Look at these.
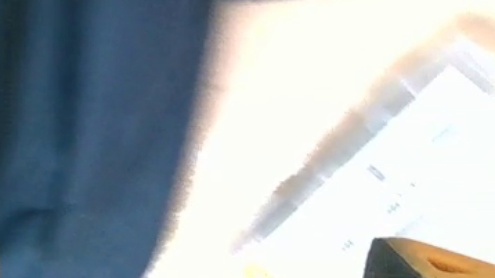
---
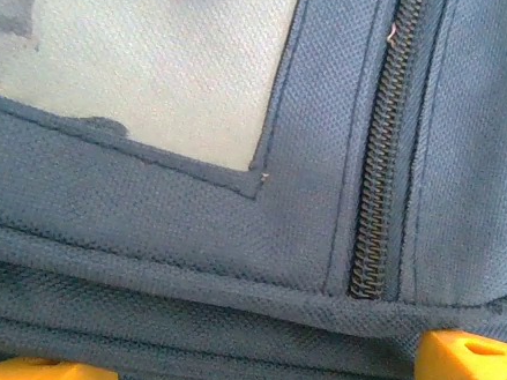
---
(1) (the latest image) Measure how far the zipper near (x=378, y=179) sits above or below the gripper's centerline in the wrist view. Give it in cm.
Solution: 3.4 cm up.
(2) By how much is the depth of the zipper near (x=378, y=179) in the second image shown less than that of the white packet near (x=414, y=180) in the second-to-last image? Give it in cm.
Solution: 10.4 cm.
